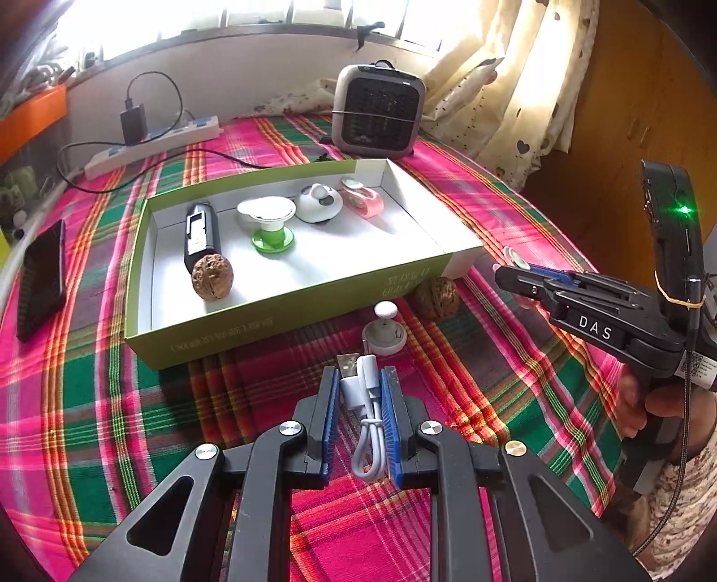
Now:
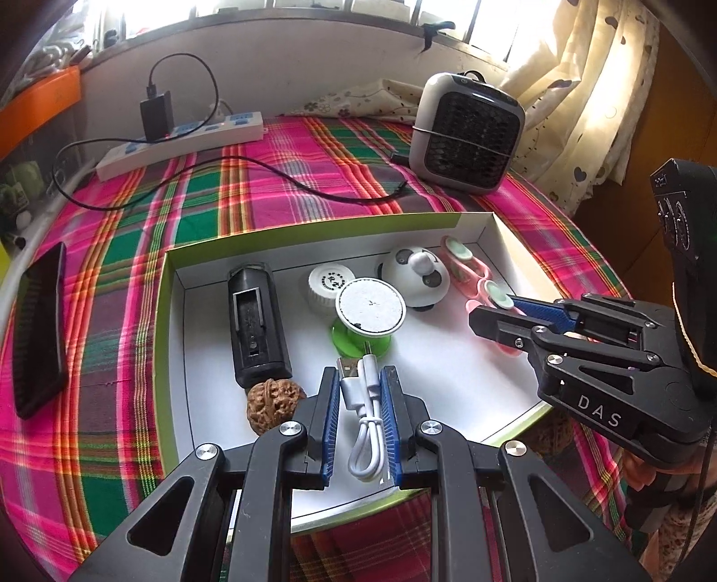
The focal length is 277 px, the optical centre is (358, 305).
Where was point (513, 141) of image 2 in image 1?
[414, 109]
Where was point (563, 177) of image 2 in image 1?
[507, 151]
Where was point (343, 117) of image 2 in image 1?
[287, 115]
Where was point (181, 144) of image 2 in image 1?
[154, 145]
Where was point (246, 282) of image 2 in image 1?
[196, 211]
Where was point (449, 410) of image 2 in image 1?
hidden
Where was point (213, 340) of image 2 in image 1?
[174, 252]
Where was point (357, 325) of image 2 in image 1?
[260, 217]
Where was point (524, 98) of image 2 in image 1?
[452, 80]
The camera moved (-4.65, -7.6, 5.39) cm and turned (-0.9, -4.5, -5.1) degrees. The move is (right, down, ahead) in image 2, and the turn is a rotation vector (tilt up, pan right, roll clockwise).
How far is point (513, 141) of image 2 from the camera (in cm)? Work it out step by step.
In image 1: (414, 109)
Lens distortion: too large to triangulate
Depth by eye ≈ 22.4 cm
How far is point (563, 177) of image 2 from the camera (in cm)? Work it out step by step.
In image 1: (507, 151)
Lens distortion: too large to triangulate
Depth by eye ≈ 63.0 cm
